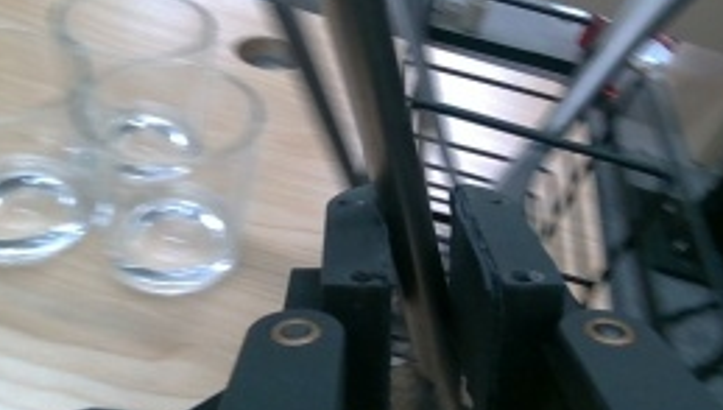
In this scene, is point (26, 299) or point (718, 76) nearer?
point (26, 299)

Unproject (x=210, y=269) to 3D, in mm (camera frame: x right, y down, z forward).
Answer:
(-70, 30, 282)

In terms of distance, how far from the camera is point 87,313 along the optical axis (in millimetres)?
267

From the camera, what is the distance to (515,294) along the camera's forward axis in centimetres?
7.3

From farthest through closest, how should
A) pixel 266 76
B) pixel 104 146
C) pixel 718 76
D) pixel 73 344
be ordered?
pixel 718 76 → pixel 266 76 → pixel 73 344 → pixel 104 146

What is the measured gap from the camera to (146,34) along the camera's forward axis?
0.33 meters

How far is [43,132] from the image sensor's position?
235 mm

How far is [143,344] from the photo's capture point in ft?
0.85

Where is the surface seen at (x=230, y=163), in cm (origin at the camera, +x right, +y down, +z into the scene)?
(-5.2, -1.7, 23.9)

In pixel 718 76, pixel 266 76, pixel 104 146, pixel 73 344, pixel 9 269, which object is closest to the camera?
pixel 104 146

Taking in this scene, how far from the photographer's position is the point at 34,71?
0.38 meters

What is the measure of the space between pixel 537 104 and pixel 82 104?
1.151 ft

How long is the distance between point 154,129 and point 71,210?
5.9cm

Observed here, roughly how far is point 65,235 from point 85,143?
0.08 meters

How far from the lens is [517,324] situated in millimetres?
74

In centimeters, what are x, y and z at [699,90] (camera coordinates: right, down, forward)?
(106.4, -36.1, 189.0)

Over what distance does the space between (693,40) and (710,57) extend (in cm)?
35.3

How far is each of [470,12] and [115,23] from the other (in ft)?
6.39

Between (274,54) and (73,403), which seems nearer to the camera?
(73,403)

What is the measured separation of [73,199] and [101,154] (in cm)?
7.6

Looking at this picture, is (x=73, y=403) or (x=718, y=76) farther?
(x=718, y=76)

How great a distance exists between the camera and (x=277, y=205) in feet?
1.11

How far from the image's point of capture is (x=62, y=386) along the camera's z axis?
24.0cm
